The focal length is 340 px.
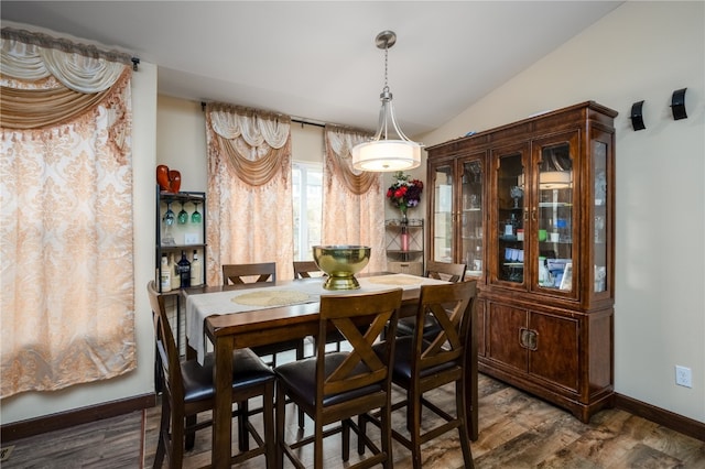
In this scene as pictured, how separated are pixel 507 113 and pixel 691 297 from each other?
2.01 metres

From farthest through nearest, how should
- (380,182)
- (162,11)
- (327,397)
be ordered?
1. (380,182)
2. (162,11)
3. (327,397)

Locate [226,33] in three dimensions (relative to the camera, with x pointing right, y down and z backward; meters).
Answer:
(-0.85, -1.36, -2.33)

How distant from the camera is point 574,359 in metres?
2.37

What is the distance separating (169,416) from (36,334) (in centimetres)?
116

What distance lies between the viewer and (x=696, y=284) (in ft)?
7.10

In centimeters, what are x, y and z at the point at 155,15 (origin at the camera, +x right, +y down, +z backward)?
(-121, -135, -212)

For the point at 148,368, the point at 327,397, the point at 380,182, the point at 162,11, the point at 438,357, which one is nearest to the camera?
the point at 327,397

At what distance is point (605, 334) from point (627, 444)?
70 centimetres

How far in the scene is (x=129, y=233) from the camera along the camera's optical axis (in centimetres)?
238

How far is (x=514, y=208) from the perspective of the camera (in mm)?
2904

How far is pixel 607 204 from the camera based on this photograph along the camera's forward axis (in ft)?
8.21

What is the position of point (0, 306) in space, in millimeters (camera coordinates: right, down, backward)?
(-2051, 421, -2008)

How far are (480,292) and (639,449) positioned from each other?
1.38 m

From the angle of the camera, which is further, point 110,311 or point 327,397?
point 110,311

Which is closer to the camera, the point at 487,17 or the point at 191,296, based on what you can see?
the point at 191,296

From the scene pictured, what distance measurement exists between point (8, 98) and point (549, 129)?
3498 millimetres

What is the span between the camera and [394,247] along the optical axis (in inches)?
175

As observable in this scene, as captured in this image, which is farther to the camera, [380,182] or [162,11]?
[380,182]

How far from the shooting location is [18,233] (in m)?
2.06

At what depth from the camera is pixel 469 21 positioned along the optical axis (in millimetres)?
2449

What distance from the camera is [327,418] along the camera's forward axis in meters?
1.46

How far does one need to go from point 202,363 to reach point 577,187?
8.43 feet
